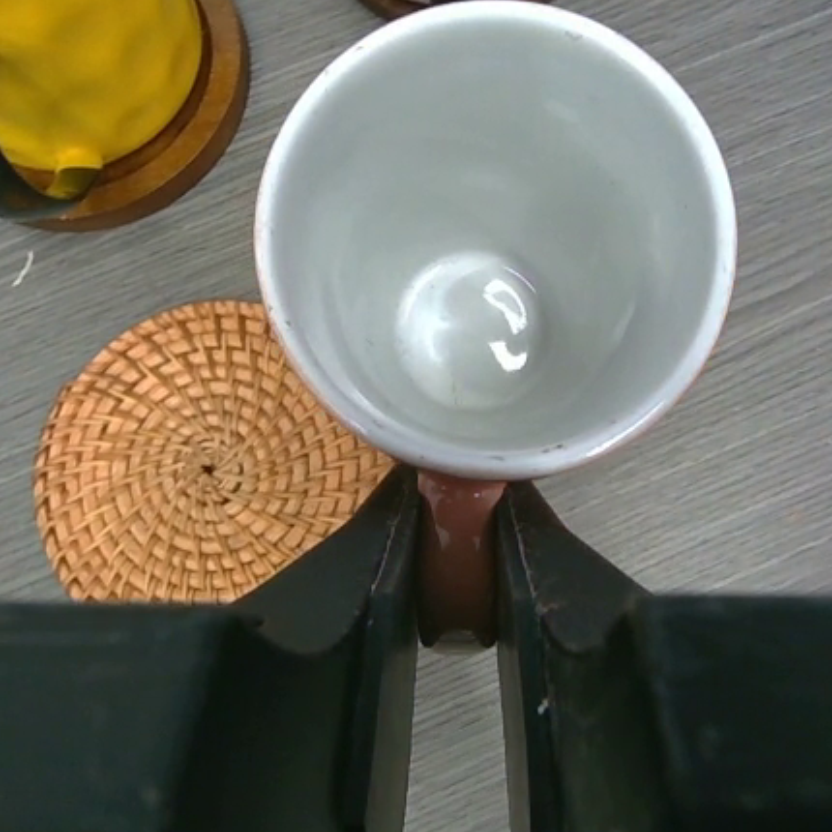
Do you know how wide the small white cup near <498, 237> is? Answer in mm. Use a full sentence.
The small white cup near <498, 237> has a width of 66 mm.
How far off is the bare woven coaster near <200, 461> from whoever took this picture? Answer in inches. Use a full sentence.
In camera coordinates, the bare woven coaster near <200, 461> has a depth of 9 in.
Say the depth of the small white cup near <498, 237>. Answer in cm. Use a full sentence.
In this image, the depth of the small white cup near <498, 237> is roughly 15 cm.
